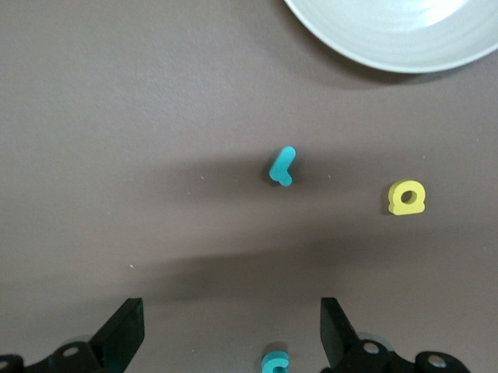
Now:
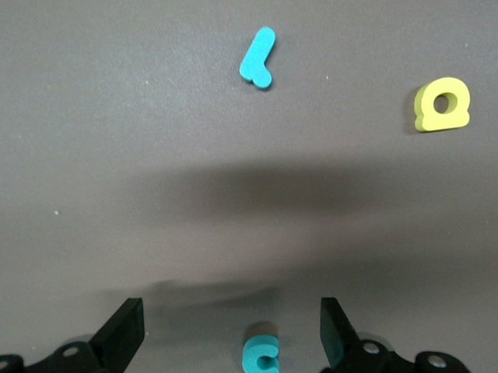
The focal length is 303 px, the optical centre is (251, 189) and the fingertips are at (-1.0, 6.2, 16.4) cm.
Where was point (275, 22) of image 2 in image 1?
[295, 142]
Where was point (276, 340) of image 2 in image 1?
[286, 355]
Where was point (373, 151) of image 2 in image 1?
[359, 225]
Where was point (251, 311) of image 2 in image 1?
[269, 334]
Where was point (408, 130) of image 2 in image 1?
[383, 212]
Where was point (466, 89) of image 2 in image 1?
[423, 189]
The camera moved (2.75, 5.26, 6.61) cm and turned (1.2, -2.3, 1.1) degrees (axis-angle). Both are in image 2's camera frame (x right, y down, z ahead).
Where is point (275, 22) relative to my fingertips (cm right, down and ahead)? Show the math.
Same point in image 1: (295, 142)
Lens distortion: small
Without the rotation = (295, 142) rotated by (-1.2, 2.3, -1.1) degrees = (306, 147)
Parallax in y = 147 - 22 = 125 px
Pixels from centre = 147 - 189 = -42 px
Depth = (focal length * move down - pixels from centre * move ahead) / parallax = (303 * 5.26 - (-42) * 6.61) / 125 = (1593.78 - (-277.62)) / 125 = 1871.4 / 125 = 15.0 cm
Right of the camera = (x - centre x) * depth / focal length = (275 - 251) * 15.0 / 303 = 1.2 cm
Down from the camera = (y - centre y) * depth / focal length = (22 - 189) * 15.0 / 303 = -8.3 cm
Offset = (right, down, depth) - fingertips = (1.2, -8.3, 15.0) - (-1.0, 6.2, 16.4) = (2.2, -14.5, -1.4) cm
Between the fingers? no
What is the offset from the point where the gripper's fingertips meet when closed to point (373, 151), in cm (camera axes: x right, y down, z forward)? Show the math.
Same point in image 1: (359, 225)
Lens distortion: small
Without the rotation = (359, 225) rotated by (-1.2, 2.3, -1.1) degrees = (374, 230)
Parallax in y = 230 - 151 = 79 px
Pixels from centre = 230 - 189 = 41 px
Depth = (focal length * move down - pixels from centre * move ahead) / parallax = (303 * 5.26 - 41 * 6.61) / 79 = (1593.78 - 271.01) / 79 = 1322.77 / 79 = 16.7 cm
Right of the camera = (x - centre x) * depth / focal length = (373 - 251) * 16.7 / 303 = 6.7 cm
Down from the camera = (y - centre y) * depth / focal length = (151 - 189) * 16.7 / 303 = -2.1 cm
Offset = (right, down, depth) - fingertips = (6.7, -2.1, 16.7) - (-1.0, 6.2, 16.4) = (7.7, -8.3, 0.3) cm
Between the fingers? no
